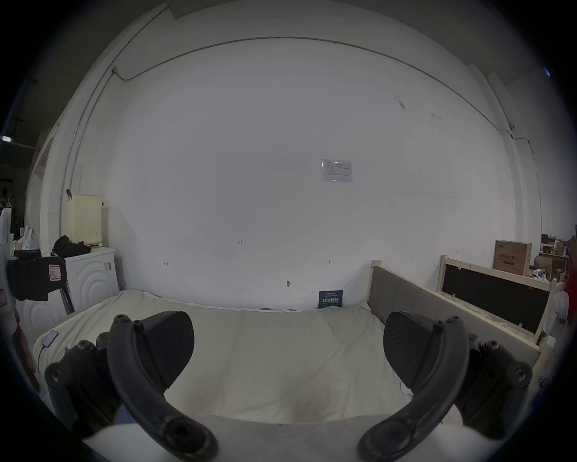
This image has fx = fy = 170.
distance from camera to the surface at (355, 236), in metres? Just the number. 1.151
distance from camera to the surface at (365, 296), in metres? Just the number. 1.147
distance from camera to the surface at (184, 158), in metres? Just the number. 1.080
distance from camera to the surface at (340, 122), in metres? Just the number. 1.119
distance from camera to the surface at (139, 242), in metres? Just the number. 1.110
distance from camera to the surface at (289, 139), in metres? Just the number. 1.111
